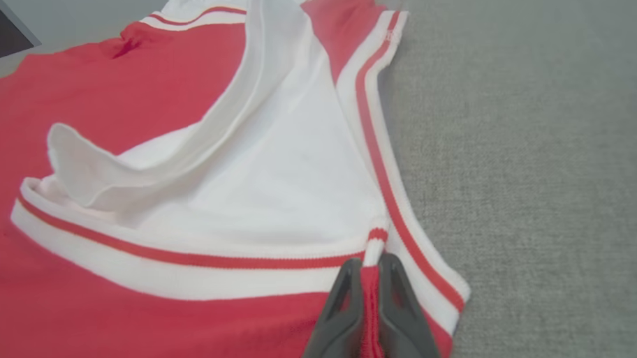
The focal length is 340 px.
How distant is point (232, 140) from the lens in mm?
147

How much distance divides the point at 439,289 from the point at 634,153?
0.082 metres

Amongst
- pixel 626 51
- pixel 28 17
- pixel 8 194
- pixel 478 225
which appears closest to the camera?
pixel 478 225

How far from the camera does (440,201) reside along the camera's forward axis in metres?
0.115

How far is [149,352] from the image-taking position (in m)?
0.106

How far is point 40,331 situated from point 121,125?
10.5 centimetres

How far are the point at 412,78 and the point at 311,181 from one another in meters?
0.074

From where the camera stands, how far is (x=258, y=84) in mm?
153

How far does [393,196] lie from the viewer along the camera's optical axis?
4.50 inches

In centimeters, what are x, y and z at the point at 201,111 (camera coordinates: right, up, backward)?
(-5.5, 3.1, -17.9)

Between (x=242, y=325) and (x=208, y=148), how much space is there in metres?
0.073

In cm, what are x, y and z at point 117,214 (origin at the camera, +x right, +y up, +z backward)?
(-7.6, -1.4, -14.2)

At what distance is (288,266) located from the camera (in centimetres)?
11.0

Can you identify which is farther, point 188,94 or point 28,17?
point 28,17

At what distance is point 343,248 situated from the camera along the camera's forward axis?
0.107 meters

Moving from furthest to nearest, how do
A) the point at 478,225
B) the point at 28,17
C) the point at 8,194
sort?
1. the point at 28,17
2. the point at 8,194
3. the point at 478,225

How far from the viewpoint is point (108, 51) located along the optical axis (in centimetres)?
25.9

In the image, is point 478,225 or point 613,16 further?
point 613,16

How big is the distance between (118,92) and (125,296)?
13.8 centimetres

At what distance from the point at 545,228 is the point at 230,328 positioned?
0.332ft

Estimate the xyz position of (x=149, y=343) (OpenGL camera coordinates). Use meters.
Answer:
(-0.053, -0.051, -0.108)

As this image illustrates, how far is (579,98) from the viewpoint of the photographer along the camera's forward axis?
4.91 inches
